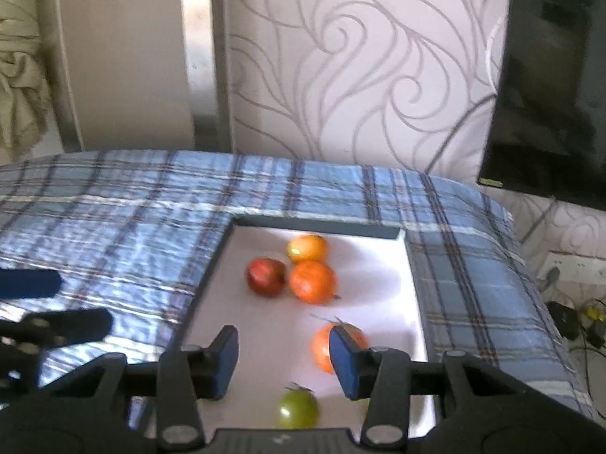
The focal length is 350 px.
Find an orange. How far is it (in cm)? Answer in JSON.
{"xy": [312, 282], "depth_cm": 28.0}
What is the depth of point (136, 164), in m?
0.491
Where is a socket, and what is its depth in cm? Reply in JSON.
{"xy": [583, 268], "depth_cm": 64.6}
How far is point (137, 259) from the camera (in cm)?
34.8
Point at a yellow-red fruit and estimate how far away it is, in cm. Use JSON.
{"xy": [307, 248], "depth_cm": 31.8}
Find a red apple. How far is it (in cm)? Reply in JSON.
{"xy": [266, 276], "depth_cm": 28.8}
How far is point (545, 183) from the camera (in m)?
0.488
